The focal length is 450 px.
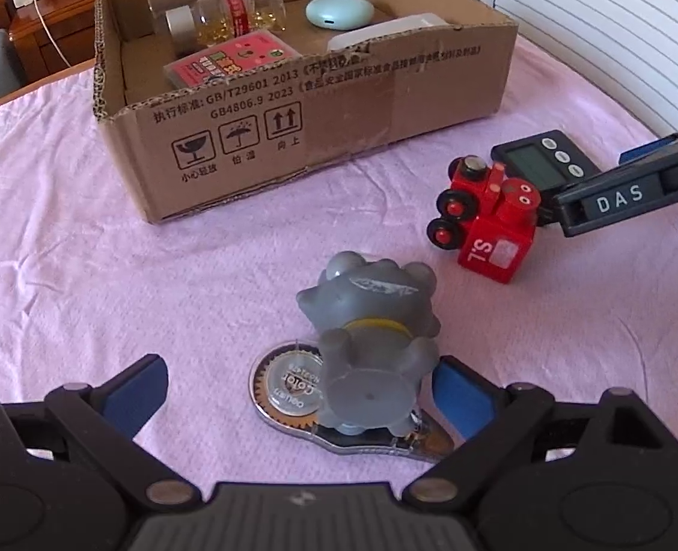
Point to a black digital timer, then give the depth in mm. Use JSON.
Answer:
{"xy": [544, 163], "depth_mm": 261}

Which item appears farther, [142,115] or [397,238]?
[397,238]

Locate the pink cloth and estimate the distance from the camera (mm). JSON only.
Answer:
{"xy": [54, 271], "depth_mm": 218}

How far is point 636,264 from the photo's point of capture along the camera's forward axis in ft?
0.742

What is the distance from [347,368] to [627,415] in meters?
0.088

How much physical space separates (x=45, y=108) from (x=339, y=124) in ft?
0.903

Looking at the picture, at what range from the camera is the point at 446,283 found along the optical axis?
0.717 feet

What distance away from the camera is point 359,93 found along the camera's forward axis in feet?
0.747

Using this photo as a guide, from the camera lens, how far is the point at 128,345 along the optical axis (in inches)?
7.72

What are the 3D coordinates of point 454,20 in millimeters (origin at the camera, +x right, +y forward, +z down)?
(90, 288, -188)

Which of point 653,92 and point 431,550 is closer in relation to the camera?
point 431,550

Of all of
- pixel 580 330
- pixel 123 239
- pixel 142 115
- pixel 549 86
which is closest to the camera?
pixel 142 115

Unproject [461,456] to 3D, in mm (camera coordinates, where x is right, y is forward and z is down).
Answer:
(22, 71, 31)

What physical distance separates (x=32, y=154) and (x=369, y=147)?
10.01 inches

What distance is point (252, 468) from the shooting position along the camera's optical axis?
0.167 meters

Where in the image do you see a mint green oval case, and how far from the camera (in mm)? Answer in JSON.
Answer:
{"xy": [341, 12], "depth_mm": 328}

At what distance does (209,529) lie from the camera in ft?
0.168

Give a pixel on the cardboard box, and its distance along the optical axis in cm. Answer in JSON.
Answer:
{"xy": [342, 127], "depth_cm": 24.2}

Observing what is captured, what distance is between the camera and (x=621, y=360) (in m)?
0.192

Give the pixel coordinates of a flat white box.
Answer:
(391, 30)

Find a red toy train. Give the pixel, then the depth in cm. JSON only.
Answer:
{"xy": [487, 217], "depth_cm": 19.1}

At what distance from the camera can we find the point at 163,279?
0.215 m

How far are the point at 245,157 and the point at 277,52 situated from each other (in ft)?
0.382
